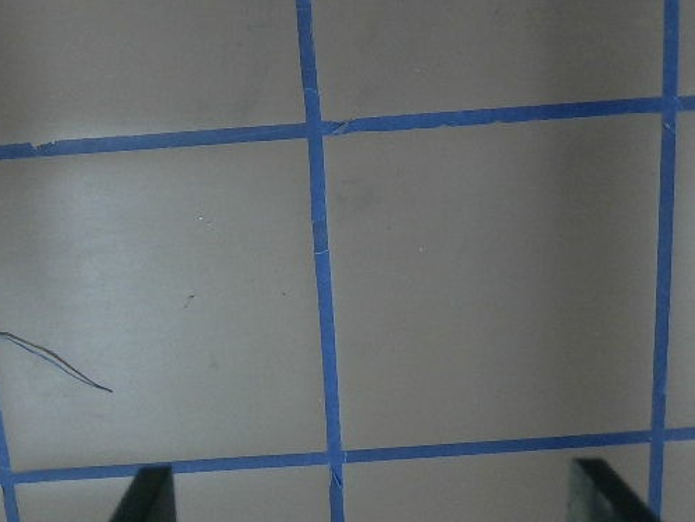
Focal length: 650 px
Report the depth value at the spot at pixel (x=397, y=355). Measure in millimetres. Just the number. 470
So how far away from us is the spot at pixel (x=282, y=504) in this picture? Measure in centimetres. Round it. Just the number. 49
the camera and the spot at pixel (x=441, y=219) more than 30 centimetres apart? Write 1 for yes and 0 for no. 1
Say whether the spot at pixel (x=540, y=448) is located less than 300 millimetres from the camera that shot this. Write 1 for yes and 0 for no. 0
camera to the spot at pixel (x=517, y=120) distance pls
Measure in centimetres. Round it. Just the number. 44
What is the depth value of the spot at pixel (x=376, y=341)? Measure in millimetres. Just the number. 468
